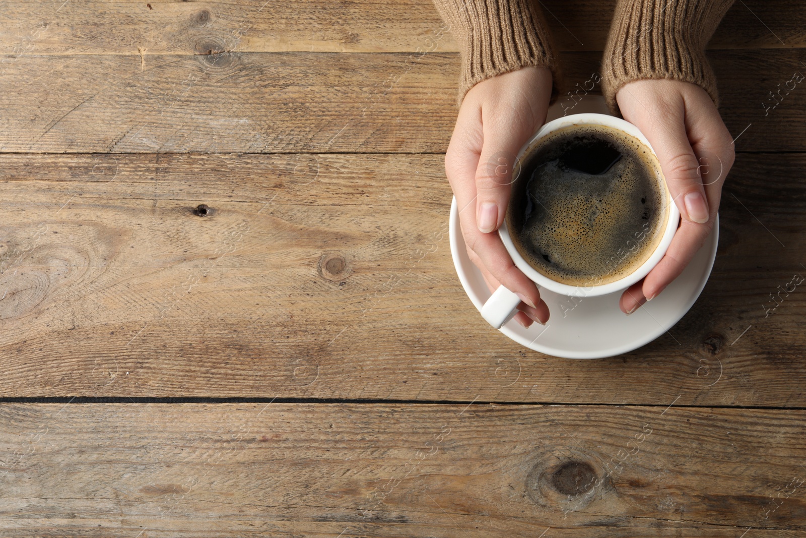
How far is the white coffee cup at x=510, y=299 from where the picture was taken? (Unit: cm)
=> 33.2 centimetres
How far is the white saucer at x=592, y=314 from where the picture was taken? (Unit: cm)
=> 36.8 centimetres
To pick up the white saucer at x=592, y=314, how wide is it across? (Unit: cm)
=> 14.0 centimetres
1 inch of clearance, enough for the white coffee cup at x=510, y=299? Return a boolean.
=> False
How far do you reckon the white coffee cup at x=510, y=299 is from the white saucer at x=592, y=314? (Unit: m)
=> 0.064 metres
